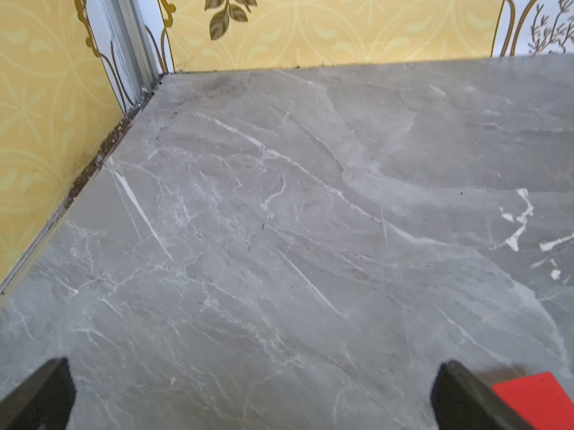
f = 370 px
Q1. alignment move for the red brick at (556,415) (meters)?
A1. right 0.134m, down 0.073m

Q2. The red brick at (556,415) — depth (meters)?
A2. about 0.160m

